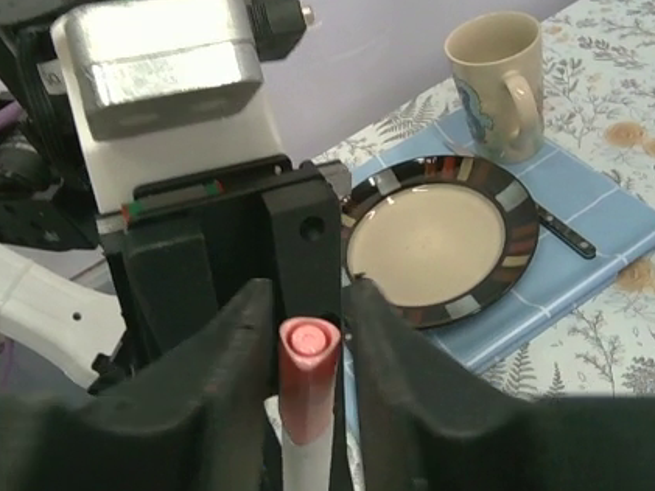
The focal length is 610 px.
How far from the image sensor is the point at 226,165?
7.30 inches

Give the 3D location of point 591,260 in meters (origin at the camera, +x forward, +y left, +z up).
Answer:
(0.547, -0.235, -0.013)

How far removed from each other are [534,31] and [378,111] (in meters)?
0.28

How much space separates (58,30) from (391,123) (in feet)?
2.18

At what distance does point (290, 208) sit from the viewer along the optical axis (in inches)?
6.80

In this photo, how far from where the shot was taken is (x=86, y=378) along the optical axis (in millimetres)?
465

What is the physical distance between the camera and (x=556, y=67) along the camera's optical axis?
748mm

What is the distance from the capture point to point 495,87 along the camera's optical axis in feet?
1.89

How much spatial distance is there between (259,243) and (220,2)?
0.244 feet

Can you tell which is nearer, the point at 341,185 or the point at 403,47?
the point at 341,185

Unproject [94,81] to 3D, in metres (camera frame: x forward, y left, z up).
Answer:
(0.129, 0.050, 0.035)

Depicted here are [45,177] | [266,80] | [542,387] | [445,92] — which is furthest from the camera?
[445,92]

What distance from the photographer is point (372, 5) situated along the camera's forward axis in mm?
743

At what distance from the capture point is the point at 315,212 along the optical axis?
176mm

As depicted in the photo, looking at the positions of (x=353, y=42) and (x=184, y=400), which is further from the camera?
(x=353, y=42)

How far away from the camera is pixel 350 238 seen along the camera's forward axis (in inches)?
25.53

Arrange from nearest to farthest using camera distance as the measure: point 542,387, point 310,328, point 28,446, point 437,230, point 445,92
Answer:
point 28,446 → point 310,328 → point 542,387 → point 437,230 → point 445,92

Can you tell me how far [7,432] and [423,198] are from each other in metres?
0.64

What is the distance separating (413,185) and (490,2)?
1.070 ft

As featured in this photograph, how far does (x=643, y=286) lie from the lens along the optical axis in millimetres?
521

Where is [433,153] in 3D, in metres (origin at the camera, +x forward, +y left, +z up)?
(0.699, -0.121, 0.106)

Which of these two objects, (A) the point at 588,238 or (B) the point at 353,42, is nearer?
(A) the point at 588,238

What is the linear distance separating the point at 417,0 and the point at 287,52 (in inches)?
26.56
